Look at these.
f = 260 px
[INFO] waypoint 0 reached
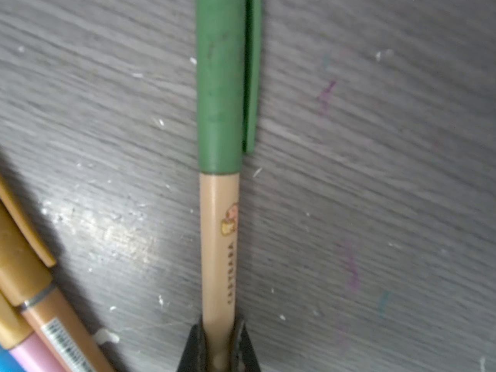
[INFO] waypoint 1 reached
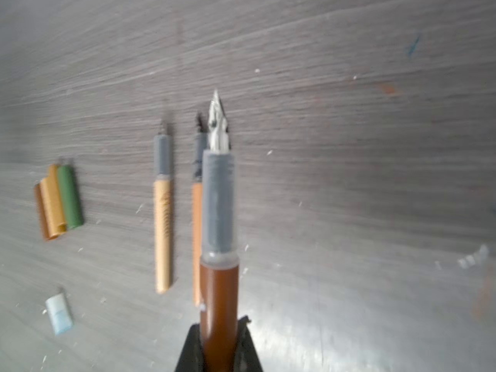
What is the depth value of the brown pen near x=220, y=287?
7.0 cm
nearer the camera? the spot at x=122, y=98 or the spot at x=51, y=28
The spot at x=122, y=98
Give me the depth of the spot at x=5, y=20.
28.7 cm
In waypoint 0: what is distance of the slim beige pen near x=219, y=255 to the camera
7.8 cm
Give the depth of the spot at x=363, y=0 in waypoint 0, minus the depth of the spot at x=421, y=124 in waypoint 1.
-5.2 cm
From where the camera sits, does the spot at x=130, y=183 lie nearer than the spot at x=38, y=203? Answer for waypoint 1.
Yes
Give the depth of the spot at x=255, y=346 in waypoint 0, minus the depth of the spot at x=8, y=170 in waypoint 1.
-20.3 cm
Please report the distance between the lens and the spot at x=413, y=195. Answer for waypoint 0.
9.0 cm
